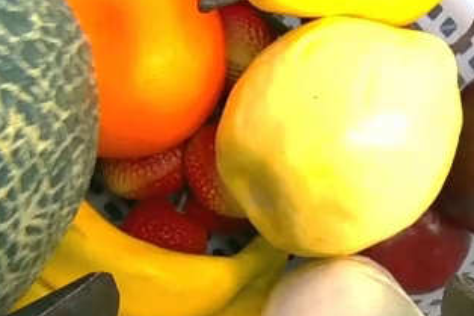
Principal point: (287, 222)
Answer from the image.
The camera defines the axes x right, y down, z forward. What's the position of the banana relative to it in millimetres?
(-42, 27, 200)
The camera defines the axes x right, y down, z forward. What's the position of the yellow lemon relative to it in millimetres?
(14, -25, 168)
